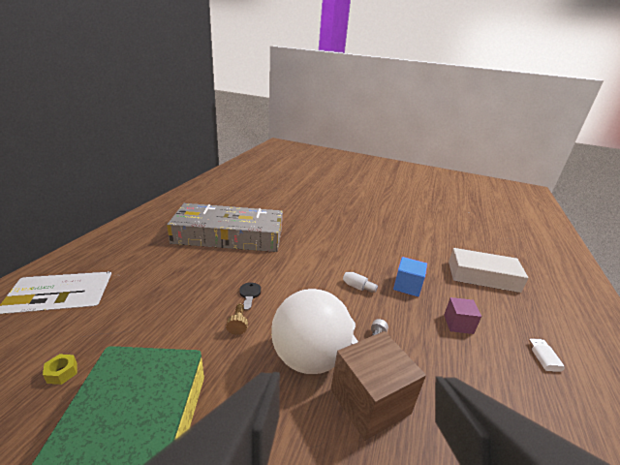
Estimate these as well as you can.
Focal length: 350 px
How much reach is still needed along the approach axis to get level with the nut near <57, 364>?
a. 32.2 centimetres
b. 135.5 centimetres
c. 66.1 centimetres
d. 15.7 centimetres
d
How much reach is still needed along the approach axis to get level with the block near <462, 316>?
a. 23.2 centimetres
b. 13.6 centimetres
a
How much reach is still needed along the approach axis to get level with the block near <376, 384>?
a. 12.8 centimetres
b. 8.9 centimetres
a
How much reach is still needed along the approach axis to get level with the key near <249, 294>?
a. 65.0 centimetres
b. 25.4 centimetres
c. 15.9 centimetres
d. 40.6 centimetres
b
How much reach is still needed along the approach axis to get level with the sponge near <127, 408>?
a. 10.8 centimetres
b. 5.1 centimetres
a
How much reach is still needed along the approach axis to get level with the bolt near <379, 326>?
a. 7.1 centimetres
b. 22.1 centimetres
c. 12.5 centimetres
b
